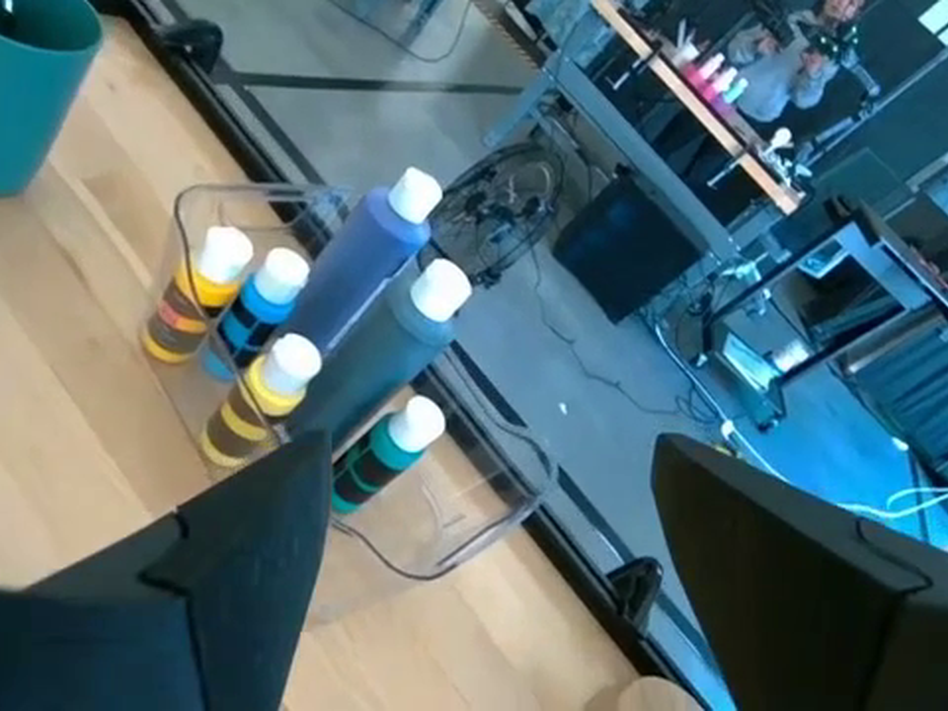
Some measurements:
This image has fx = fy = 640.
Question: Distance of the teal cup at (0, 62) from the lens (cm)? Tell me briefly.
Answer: The camera is separated from the teal cup at (0, 62) by 32.6 centimetres.

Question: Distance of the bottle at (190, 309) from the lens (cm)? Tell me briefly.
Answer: The camera is separated from the bottle at (190, 309) by 37.1 centimetres.

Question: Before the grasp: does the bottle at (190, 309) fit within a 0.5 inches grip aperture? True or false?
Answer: False.

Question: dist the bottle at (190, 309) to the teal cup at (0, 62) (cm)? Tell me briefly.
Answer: Going straight from the bottle at (190, 309) to the teal cup at (0, 62) covers 15.4 centimetres.

